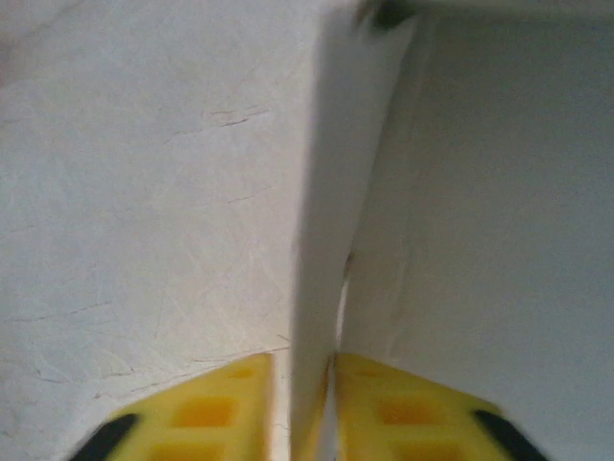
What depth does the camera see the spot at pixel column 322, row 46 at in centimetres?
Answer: ~13.0 centimetres
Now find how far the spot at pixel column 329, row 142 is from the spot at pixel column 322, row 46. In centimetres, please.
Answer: ~3.5 centimetres
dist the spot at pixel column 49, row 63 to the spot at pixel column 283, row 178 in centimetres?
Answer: ~10.3 centimetres
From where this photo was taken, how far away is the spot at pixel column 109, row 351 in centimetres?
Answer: ~13.5 centimetres
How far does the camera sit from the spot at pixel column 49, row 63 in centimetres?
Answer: ~14.3 centimetres
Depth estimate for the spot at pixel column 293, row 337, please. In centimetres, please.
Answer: ~12.7 centimetres
